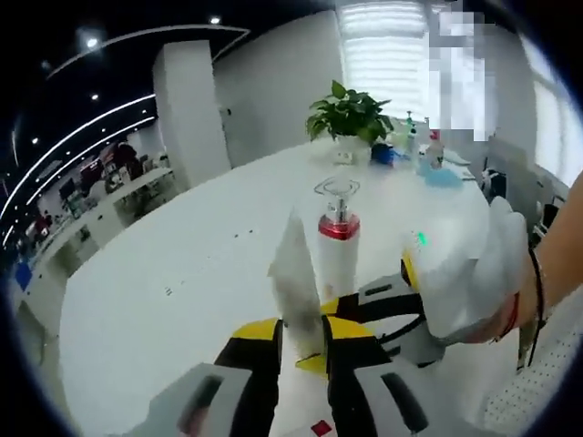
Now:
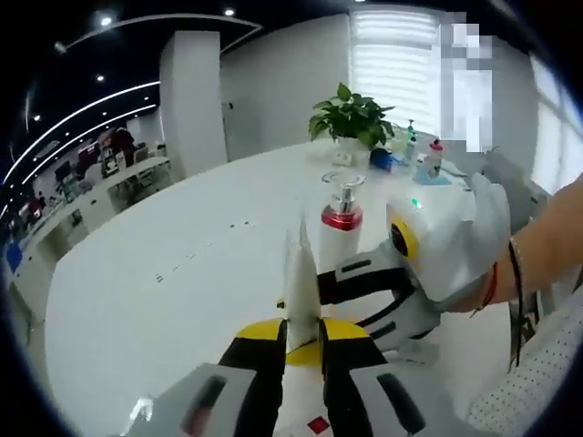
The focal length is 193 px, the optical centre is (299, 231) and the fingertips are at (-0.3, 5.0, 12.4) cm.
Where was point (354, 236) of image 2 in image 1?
[352, 245]
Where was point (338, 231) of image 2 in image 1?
[335, 241]
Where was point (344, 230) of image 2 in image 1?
[341, 240]
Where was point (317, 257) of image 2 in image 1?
[316, 265]
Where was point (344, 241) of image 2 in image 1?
[342, 250]
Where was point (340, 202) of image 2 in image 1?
[335, 212]
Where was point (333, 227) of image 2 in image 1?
[331, 237]
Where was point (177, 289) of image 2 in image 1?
[185, 302]
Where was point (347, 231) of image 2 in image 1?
[344, 241]
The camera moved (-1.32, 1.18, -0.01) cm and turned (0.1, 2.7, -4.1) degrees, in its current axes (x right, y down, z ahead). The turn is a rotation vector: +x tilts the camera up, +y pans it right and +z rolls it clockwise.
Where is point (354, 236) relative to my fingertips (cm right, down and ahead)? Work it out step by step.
In image 1: (352, 245)
Lens distortion: small
Corrected for the turn = (352, 245) rotated by (-0.1, -2.7, 4.1) degrees = (341, 249)
Parallax in x = 341 − 354 = -13 px
Pixels from centre = 341 − 299 = 42 px
Depth = (focal length × move right − pixels from centre × move ahead) ÷ parallax = (193 × (-1.32) − 42 × (-0.01)) ÷ (-13) = (-254.76 − (-0.42)) ÷ (-13) = -254.34 ÷ (-13) = 19.6 cm
Right of the camera = (x − centre x) × depth ÷ focal length = (354 − 299) × 19.6 ÷ 193 = 5.6 cm
Down from the camera = (y − centre y) × depth ÷ focal length = (236 − 231) × 19.6 ÷ 193 = 0.5 cm
Offset = (right, down, depth) − fingertips = (5.6, 0.5, 19.6) − (-0.3, 5.0, 12.4) = (5.9, -4.5, 7.2) cm
Between the fingers? no
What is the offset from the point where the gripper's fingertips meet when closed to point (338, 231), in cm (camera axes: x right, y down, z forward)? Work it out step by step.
In image 1: (335, 241)
Lens distortion: small
Corrected for the turn = (335, 241) rotated by (-0.1, -2.7, 4.1) degrees = (325, 243)
Parallax in x = 325 − 338 = -13 px
Pixels from centre = 325 − 299 = 26 px
Depth = (focal length × move right − pixels from centre × move ahead) ÷ parallax = (193 × (-1.32) − 26 × (-0.01)) ÷ (-13) = (-254.76 − (-0.26)) ÷ (-13) = -254.5 ÷ (-13) = 19.6 cm
Right of the camera = (x − centre x) × depth ÷ focal length = (338 − 299) × 19.6 ÷ 193 = 4.0 cm
Down from the camera = (y − centre y) × depth ÷ focal length = (231 − 231) × 19.6 ÷ 193 = 0.0 cm
Offset = (right, down, depth) − fingertips = (4.0, 0.0, 19.6) − (-0.3, 5.0, 12.4) = (4.3, -5.0, 7.2) cm
Between the fingers? no
